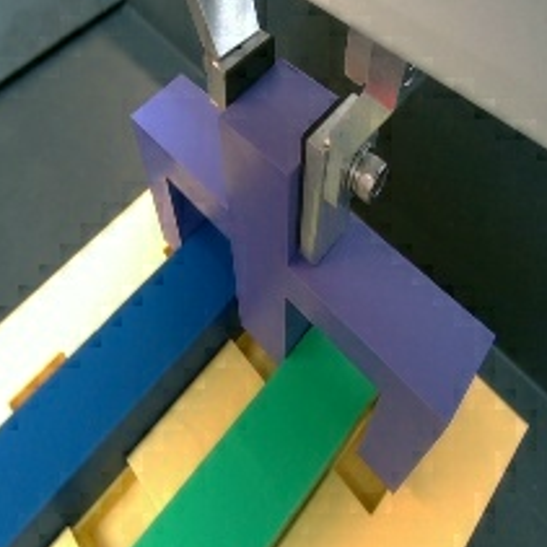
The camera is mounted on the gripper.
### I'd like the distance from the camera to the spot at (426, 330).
5.4 inches

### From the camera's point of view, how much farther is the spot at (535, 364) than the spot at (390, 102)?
5.9 inches

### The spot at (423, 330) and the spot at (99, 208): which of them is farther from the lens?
the spot at (99, 208)

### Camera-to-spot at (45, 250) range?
12.1 inches

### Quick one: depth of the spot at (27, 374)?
8.3 inches

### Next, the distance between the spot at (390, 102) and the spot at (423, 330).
2.3 inches

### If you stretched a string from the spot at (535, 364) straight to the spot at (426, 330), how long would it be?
6.9 inches

